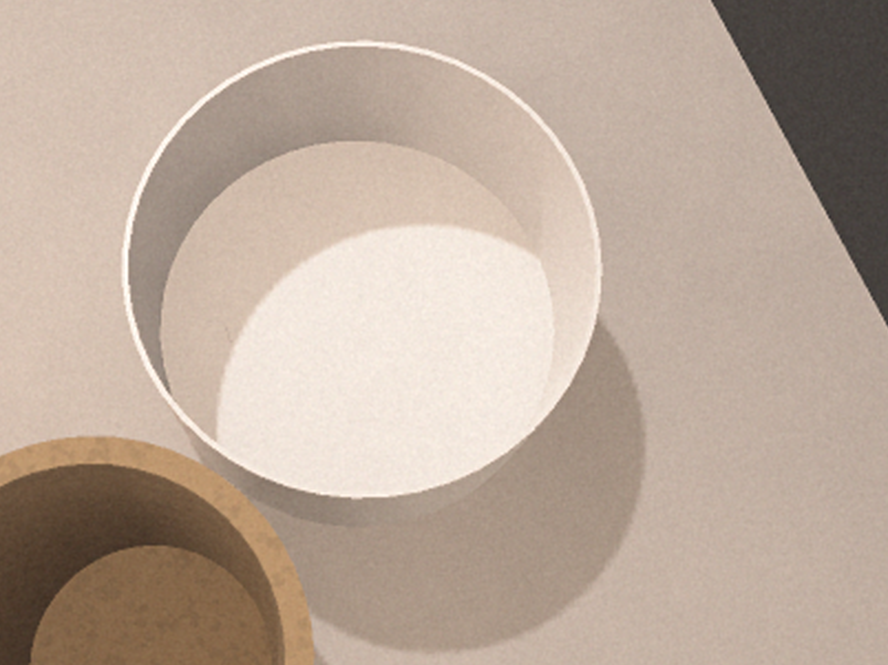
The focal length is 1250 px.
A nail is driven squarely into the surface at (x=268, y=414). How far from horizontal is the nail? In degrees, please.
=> about 90°
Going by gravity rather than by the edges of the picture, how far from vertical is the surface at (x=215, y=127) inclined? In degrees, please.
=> about 0°
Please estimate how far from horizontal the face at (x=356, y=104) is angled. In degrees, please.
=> about 89°
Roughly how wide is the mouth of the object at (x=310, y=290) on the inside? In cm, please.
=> about 9 centimetres
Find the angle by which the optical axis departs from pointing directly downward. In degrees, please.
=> about 16°
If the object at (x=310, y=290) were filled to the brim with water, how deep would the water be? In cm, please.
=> about 4 centimetres
